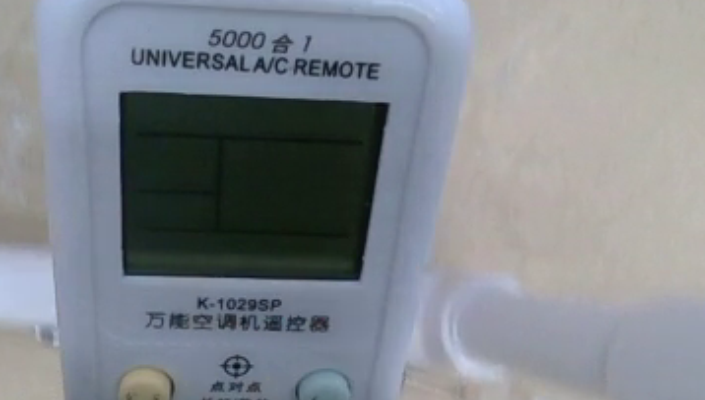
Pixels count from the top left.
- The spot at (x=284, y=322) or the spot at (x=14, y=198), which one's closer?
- the spot at (x=284, y=322)
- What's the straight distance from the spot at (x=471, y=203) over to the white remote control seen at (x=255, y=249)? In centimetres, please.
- 22.7 centimetres
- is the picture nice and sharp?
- not really, it's a bit soft and grainy, though the larger printed text is still readable.
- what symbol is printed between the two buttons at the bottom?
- a circle with a crosshair
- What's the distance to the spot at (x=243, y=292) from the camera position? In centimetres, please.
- 10.8 centimetres
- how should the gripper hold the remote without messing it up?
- grip it gently by its side edges and keep off the screen and buttons.
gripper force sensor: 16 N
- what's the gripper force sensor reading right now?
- it's reading 16 N.
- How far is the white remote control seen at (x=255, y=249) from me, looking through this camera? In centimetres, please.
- 10.5 centimetres
